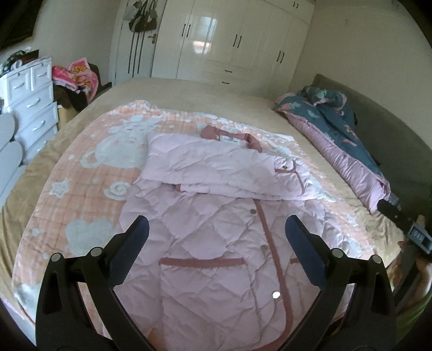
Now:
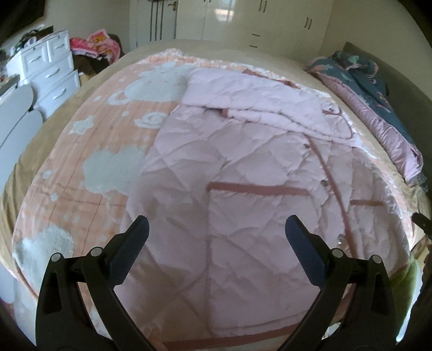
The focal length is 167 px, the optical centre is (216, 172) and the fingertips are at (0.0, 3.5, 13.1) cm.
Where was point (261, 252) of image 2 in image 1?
[199, 308]
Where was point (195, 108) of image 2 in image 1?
[153, 182]
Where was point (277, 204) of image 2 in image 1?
[212, 275]
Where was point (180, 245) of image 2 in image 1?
[142, 303]
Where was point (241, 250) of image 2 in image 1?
[183, 307]
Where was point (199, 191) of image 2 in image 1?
[153, 265]
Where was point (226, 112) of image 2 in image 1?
[179, 187]
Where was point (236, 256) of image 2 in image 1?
[180, 310]
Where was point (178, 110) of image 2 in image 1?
[139, 183]
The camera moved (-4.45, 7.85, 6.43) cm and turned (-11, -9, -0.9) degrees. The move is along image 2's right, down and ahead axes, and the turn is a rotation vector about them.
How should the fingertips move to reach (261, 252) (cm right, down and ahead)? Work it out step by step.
Match in image 1: (199, 308)
Lens distortion: too large to triangulate
Depth by eye: about 15.4 cm
Right of the camera: about 4.7 cm
Down from the camera: about 8.3 cm
From the fingertips = (right, down, depth) - fingertips = (4.7, 8.3, 15.4) - (0.0, 3.5, 13.1) = (4.7, 4.8, 2.3) cm
Is that point where the fingertips would close? no
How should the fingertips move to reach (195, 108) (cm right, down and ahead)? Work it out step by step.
Match in image 1: (153, 182)
Lens distortion: too large to triangulate
Depth by eye: about 31.3 cm
Right of the camera: about -4.1 cm
Down from the camera: about -12.6 cm
From the fingertips = (right, down, depth) - fingertips = (-4.1, -12.6, 31.3) - (0.0, 3.5, 13.1) = (-4.1, -16.1, 18.2) cm
Is that point where the fingertips would close? no
